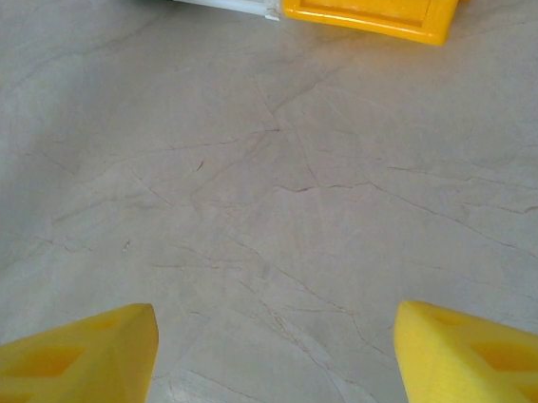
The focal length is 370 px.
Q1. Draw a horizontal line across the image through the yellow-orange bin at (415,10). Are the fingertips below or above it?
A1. In the image, the fingertips are below the yellow-orange bin at (415,10).

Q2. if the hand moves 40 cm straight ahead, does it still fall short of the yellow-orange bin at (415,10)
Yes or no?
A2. No

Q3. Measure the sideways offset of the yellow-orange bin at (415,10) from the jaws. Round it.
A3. The off-center distance of the yellow-orange bin at (415,10) from the gripper centerline is 9 cm to the right.

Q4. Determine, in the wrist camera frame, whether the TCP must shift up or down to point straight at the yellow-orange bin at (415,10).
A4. In this camera frame, the fingers aim at the yellow-orange bin at (415,10) once they move up.

